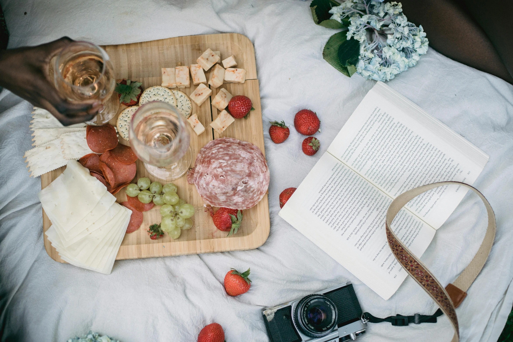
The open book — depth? 647 millimetres
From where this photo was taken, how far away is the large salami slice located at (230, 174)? 585 millimetres
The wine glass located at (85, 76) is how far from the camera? 555 millimetres
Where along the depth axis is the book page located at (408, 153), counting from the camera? 650 millimetres
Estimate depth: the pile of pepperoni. 606 millimetres
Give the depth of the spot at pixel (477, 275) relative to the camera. 628 millimetres
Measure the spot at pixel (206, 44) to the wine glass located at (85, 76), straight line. 189 millimetres
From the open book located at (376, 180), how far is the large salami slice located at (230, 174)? 222 millimetres
